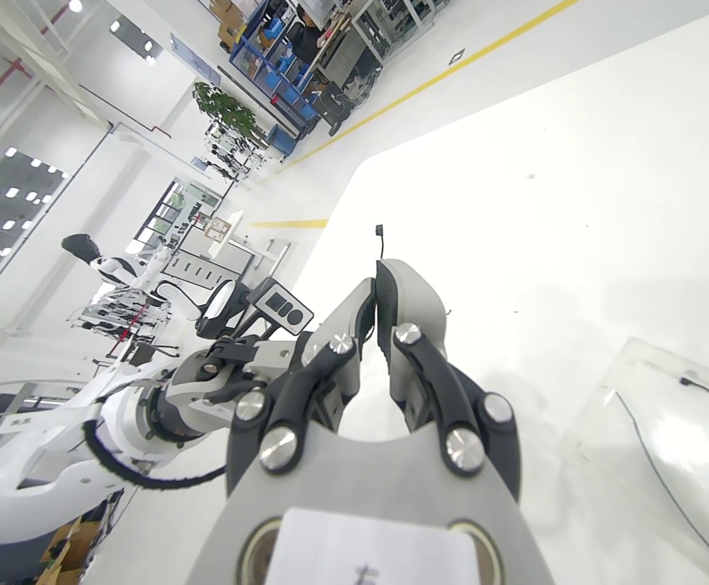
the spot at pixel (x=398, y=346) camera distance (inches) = 3
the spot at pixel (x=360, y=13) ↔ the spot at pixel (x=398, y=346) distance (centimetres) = 446
